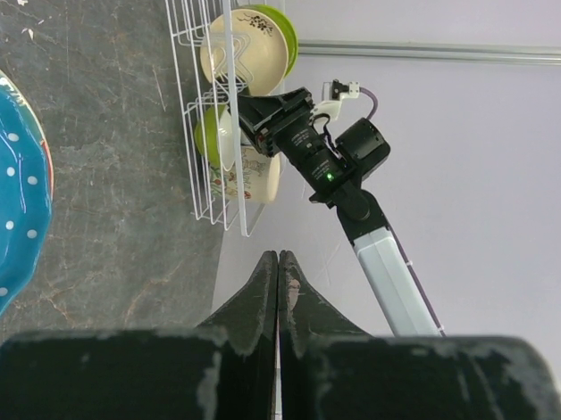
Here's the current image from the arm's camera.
A string stretched from the spot at (238, 177) to the spot at (497, 256) would measure 59 centimeters.
Measured from the camera, the spot at (140, 99) is 51 centimeters away.
Between the spot at (497, 256) and the spot at (24, 158), the greater distance from the camera belongs to the spot at (497, 256).
The camera depth at the spot at (238, 177) is 60 centimeters.
The spot at (250, 135) sits 60 centimeters from the camera.
From where the picture was taken, the spot at (521, 44) is about 87 centimeters away.
As the crow flies, the spot at (447, 247) to the spot at (140, 99) is 68 centimeters.
The straight-line distance between the spot at (250, 135) and the spot at (24, 158) is 33 centimeters.
